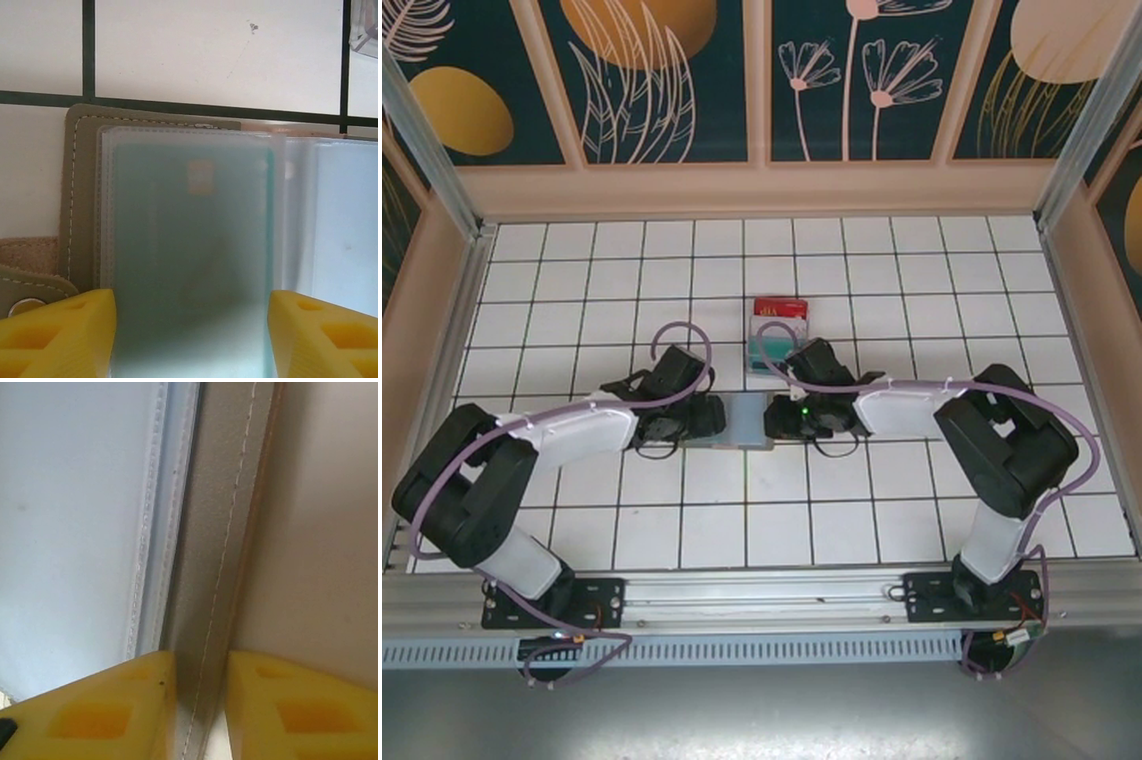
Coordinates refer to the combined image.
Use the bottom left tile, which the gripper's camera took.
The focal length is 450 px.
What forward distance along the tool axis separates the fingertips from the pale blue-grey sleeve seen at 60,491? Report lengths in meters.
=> Approx. 0.023 meters.
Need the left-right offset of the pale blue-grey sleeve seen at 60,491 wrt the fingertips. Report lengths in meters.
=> Estimate: 0.032 meters to the left.
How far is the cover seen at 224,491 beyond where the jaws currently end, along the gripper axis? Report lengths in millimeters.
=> Roughly 8 millimeters ahead of the tips.
